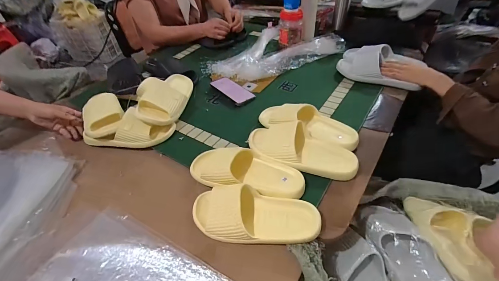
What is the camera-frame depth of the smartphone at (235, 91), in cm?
82.3
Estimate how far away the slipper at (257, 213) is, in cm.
48.0
